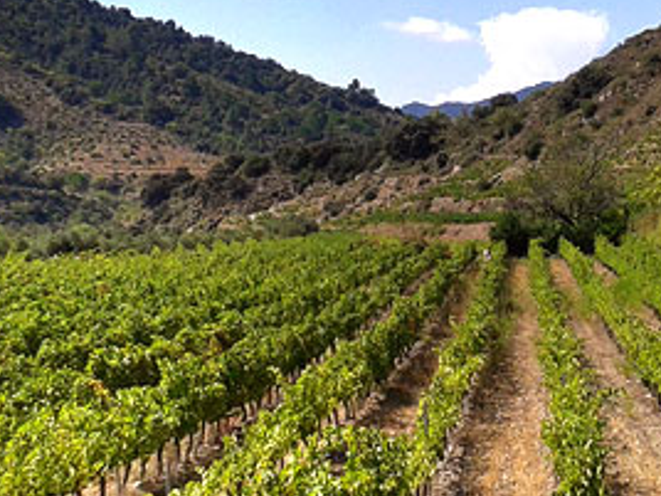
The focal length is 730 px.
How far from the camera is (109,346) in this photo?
98.0 feet

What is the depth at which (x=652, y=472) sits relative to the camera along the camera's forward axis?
17.4 metres

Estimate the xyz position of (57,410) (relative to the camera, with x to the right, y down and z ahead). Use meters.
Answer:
(-6.70, 4.19, 19.48)

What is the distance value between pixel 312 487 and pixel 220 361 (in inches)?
492

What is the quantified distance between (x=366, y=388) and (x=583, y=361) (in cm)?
870

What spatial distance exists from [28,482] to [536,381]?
1875cm

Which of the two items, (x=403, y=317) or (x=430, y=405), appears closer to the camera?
(x=430, y=405)

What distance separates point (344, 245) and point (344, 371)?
157 feet

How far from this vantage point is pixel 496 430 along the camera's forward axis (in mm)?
22162

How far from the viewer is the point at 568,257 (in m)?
58.8

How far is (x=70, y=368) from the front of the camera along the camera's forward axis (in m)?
26.6

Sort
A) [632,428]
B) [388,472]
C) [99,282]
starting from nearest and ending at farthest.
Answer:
1. [388,472]
2. [632,428]
3. [99,282]

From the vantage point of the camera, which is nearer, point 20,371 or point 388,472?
point 388,472

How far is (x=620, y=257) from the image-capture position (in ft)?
167

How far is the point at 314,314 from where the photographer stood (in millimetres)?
36015

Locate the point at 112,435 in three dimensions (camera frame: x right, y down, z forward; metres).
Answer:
(-4.66, 4.19, 16.74)

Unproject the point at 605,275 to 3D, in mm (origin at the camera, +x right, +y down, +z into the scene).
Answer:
(20297, 2065, 51405)

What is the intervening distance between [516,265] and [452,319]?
25695mm

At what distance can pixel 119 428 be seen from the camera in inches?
671

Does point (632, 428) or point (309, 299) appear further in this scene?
point (309, 299)

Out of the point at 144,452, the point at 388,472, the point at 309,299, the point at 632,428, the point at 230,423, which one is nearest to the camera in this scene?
the point at 388,472

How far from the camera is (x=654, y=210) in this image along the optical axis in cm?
5778

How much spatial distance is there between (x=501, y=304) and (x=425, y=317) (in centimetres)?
748
